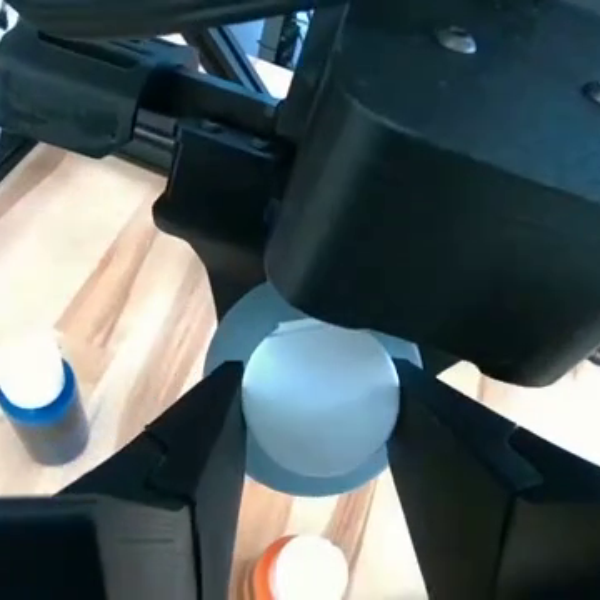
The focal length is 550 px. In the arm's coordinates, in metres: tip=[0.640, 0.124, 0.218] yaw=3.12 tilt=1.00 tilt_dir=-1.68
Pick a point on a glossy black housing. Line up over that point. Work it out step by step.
Glossy black housing: pixel (495, 199)
Where the gripper would land: (327, 387)
Offset right in the image ≈ 0.003 m
Offset up in the image ≈ -0.008 m, after correcting for the viewing angle (in raw pixels, the point is above the landing spot)
Image right, in the arm's axes = (cos(yaw), sin(yaw)) = (cos(3.12), sin(3.12)) = (-1.000, 0.022)
Image up, in the arm's axes = (-sin(yaw), cos(yaw)) = (-0.022, -1.000)
Move = offset right · image right + offset up · image up = 0.003 · (-1.000, 0.022) + (-0.008) · (-0.022, -1.000) = (-0.003, 0.008) m
Target = tip + move = (0.640, 0.124) + (-0.003, 0.008) = (0.637, 0.132) m
Length of the move = √((-0.003)² + 0.008²) = 0.009 m
Already lined up (within 0.02 m)? 0.009 < 0.02, so yes
